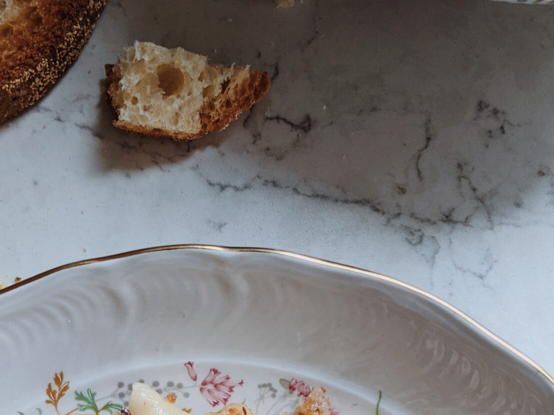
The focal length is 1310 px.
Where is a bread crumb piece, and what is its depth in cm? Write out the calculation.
Pixel: (178, 92)
Edge pixels: (105, 89), (264, 94)
Apparent size = √((264 − 105)² + (94 − 89)²) = 159 px
Actual size ≈ 3.9 cm
Depth = focal length × actual size ÷ apparent size = 1310 × 3.9 ÷ 159 = 32.1 cm
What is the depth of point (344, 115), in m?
0.328
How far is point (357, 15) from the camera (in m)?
0.328
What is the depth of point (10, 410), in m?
0.324
